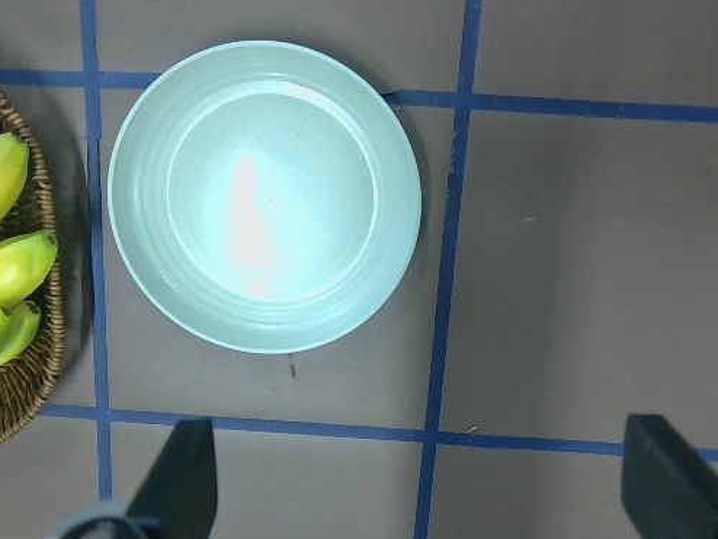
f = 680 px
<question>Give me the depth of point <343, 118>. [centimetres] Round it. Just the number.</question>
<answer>43</answer>
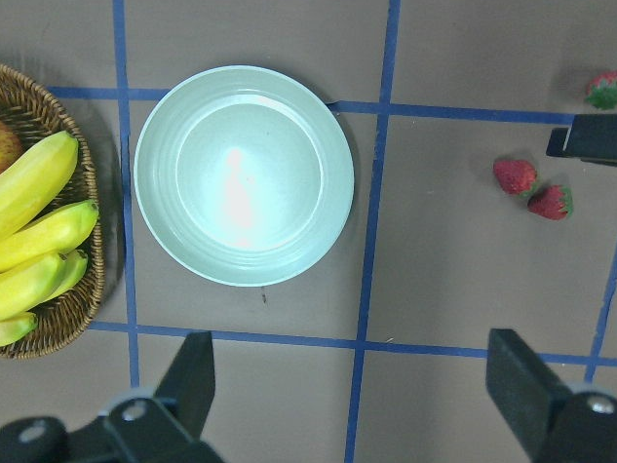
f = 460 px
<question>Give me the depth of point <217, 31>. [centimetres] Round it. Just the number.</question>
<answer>40</answer>
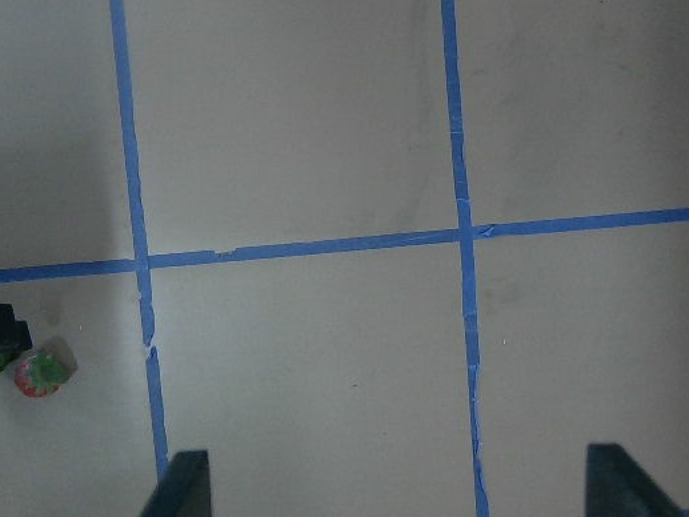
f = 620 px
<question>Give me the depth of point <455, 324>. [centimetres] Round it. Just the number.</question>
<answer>48</answer>
